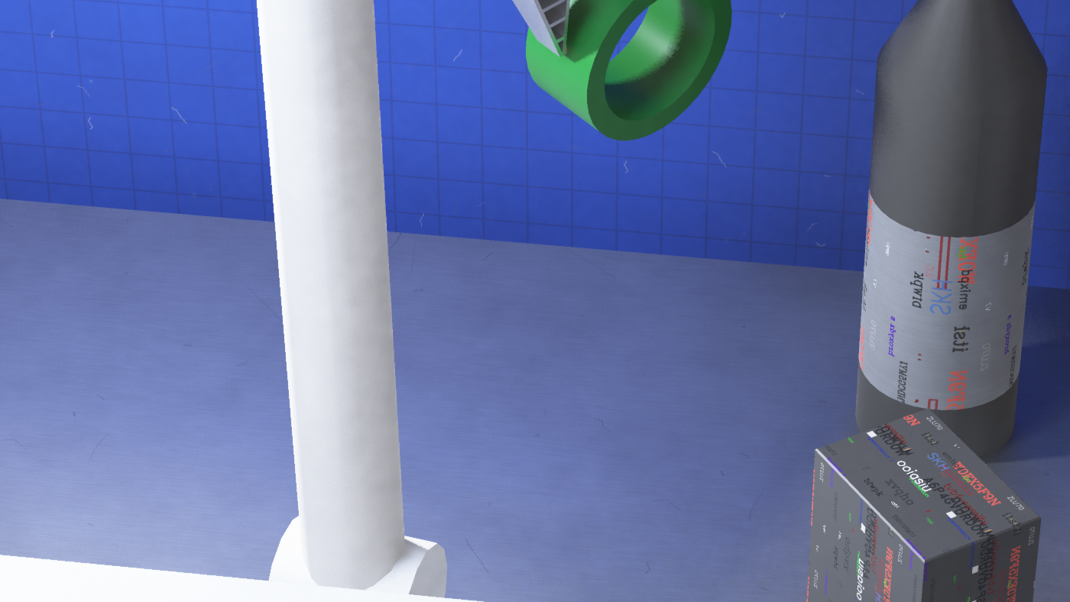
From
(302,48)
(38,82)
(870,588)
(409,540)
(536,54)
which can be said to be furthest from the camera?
(38,82)

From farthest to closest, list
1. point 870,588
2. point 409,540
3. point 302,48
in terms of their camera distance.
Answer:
1. point 870,588
2. point 409,540
3. point 302,48

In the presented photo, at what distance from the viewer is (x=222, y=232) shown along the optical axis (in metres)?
2.187

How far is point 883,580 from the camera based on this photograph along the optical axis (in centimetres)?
172.0

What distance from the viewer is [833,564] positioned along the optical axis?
5.781ft

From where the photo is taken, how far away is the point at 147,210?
7.450 ft

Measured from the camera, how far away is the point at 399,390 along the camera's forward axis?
206.5cm

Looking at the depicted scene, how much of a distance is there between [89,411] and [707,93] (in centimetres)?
40.8

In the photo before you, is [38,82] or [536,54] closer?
[536,54]

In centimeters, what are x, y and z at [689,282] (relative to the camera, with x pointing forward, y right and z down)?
(214.5, 9.0, -1.1)

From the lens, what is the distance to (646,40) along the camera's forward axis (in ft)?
6.378

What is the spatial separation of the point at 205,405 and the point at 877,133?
41.4cm

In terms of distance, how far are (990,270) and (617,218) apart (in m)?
0.346

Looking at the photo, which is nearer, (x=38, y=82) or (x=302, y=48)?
(x=302, y=48)

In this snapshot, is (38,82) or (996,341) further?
(38,82)

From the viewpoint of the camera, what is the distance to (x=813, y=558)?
178.0 centimetres

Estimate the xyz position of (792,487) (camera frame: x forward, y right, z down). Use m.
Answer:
(1.996, 0.139, 0.101)

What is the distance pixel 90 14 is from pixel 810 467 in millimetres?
522

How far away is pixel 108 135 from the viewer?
7.351ft

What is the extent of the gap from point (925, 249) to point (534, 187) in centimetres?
35.9

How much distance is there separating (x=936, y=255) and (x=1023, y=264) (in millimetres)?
57

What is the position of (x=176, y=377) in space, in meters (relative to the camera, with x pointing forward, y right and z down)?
(2.075, -0.202, 0.043)

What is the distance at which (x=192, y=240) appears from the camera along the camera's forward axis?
2181 millimetres
